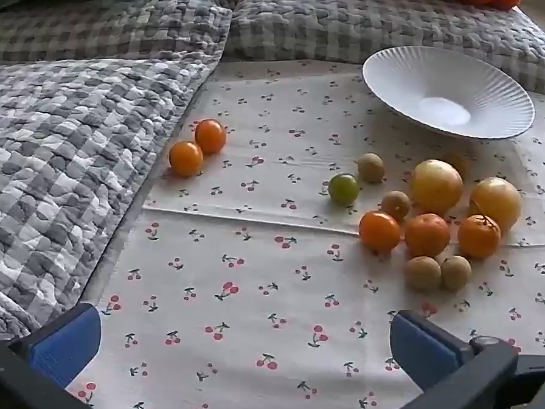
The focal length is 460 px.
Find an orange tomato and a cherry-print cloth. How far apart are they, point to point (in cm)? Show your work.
Orange tomato: at (379, 230), depth ≈ 35.2 cm
Cherry-print cloth: at (247, 310), depth ≈ 32.4 cm
Difference across the image ≈ 11.9 cm
Depth difference = 35.2 − 32.4 = 2.8 cm
Distance = √(difference across the image² + depth difference²) = √(11.9² + 2.8²) = 12.2 cm
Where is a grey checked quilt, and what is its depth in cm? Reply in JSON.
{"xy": [291, 13], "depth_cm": 57.7}
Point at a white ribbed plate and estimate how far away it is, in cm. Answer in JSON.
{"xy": [453, 93], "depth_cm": 52.1}
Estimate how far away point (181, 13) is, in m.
0.569
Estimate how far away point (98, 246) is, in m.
0.347
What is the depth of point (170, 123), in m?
0.450
